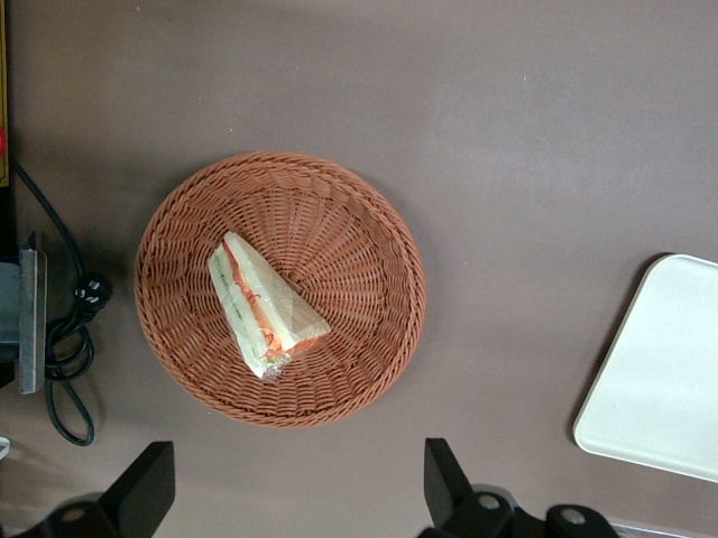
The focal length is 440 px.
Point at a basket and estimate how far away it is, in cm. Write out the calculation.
Pixel: (370, 214)
Edge pixels: (135, 289), (424, 289)
Apparent span = 424 - 135 = 289 px
Physical span ≈ 29.0 cm
Distance = focal length × physical span / apparent span = 440 × 29.0 / 289 = 44.2 cm
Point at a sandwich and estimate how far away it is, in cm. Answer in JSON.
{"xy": [265, 308], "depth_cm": 39.1}
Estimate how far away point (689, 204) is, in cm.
46.9
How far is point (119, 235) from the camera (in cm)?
47.4
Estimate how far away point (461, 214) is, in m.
0.47
